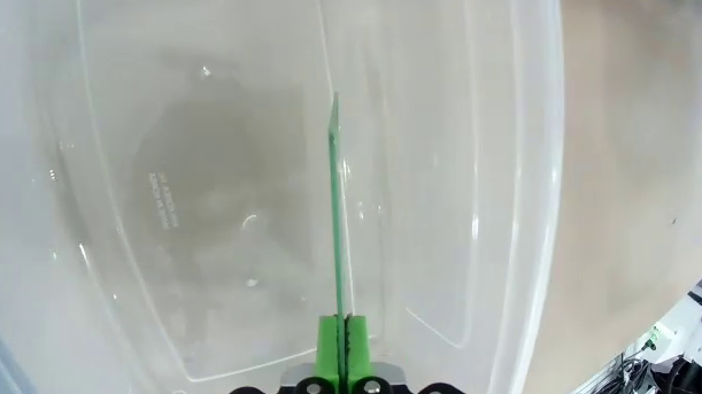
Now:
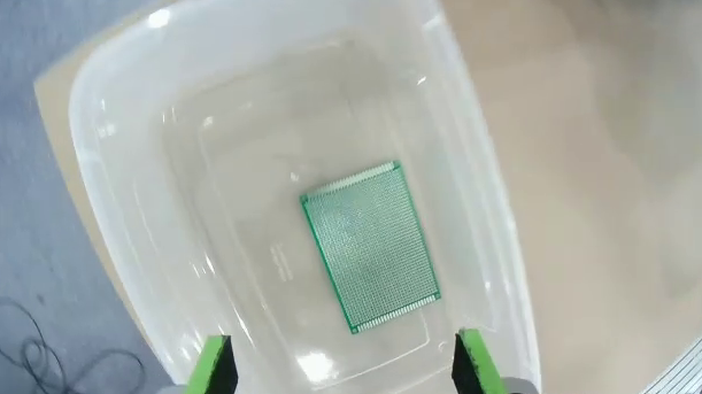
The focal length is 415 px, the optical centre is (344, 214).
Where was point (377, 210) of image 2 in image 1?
[319, 147]
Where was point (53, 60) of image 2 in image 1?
out of view
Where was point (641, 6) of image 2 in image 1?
out of view
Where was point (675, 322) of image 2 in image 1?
[604, 335]
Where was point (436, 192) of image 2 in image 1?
[404, 138]
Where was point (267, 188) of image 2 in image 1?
[161, 84]
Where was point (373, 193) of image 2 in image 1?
[320, 121]
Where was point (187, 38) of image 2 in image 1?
out of view
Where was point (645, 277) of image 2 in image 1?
[593, 286]
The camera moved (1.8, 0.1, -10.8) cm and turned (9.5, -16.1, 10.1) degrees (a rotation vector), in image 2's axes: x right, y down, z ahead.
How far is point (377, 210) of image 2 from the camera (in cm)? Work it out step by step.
Same point in image 1: (319, 147)
Lens distortion: small
With the camera's turn undone = (319, 147) rotated by (-9.5, 16.1, -10.1) degrees = (431, 211)
Shift in x = 431 - 377 = 54 px
Pixels from centre = 431 - 344 = 87 px
Depth = (focal length * move right - pixels from centre * move ahead) / shift = (415 * 1.8 - 87 * (-10.8)) / 54 = (747 - (-939.6)) / 54 = 1686.6 / 54 = 31.2 cm
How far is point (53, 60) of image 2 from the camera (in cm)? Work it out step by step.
Same point in image 1: out of view, so can't triangulate
Depth by eye ~ 100.5 cm
